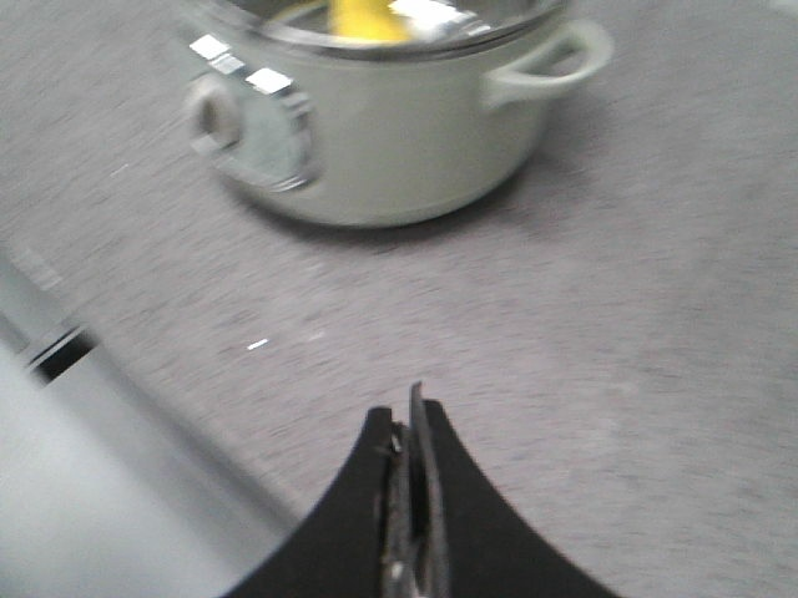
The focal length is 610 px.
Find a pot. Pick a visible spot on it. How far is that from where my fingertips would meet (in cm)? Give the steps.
Where the fingertips would meet: pixel (410, 452), depth ≈ 11.7 cm
Pot: pixel (389, 123), depth ≈ 32.3 cm
Ahead = object depth − fingertip depth = 32.3 − 11.7 = 20.6 cm
Right of the fingertips ≈ -0.6 cm
Down from the fingertips ≈ -11.6 cm
Straight-line distance = √(ahead² + right² + down²) = √(20.6² + (-0.6)² + (-11.6)²) = 23.6 cm
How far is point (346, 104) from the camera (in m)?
0.311
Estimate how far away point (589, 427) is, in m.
0.333
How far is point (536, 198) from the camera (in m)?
0.437
